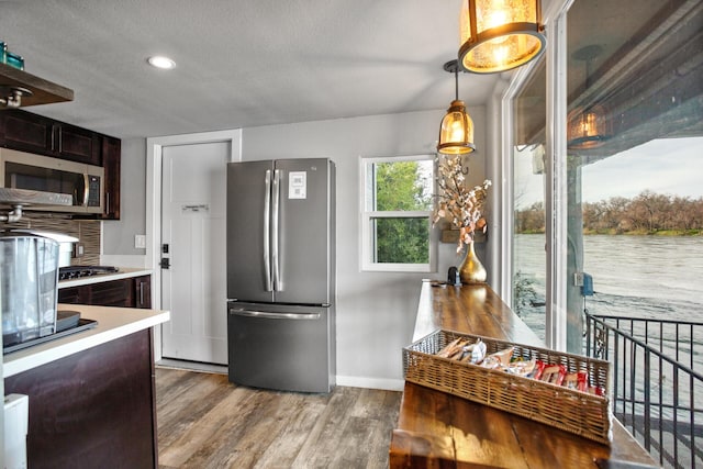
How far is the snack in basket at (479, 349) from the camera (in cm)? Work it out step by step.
Opposite edges: (480, 339), (474, 363)
Actual size ≈ 6.2 cm
Size in pixels = √((480 − 474)² + (363 − 339)²) = 25 px
Focal length ≈ 350 px
Distance = focal length × actual size / size in pixels = 350 × 6.2 / 25 = 86.8 cm
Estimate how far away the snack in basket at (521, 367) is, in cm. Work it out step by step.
Opposite edges: (506, 370), (536, 367)
Actual size ≈ 6.5 cm
Size in pixels = √((536 − 506)² + (370 − 367)²) = 30 px
Distance = focal length × actual size / size in pixels = 350 × 6.5 / 30 = 75.8 cm
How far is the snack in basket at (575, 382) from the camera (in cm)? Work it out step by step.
Opposite edges: (562, 383), (588, 383)
Actual size ≈ 5.3 cm
Size in pixels = 588 − 562 = 26 px
Distance = focal length × actual size / size in pixels = 350 × 5.3 / 26 = 71.3 cm
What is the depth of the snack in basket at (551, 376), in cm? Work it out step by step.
Opposite edges: (543, 370), (565, 376)
Actual size ≈ 4.9 cm
Size in pixels = √((565 − 543)² + (376 − 370)²) = 23 px
Distance = focal length × actual size / size in pixels = 350 × 4.9 / 23 = 74.6 cm
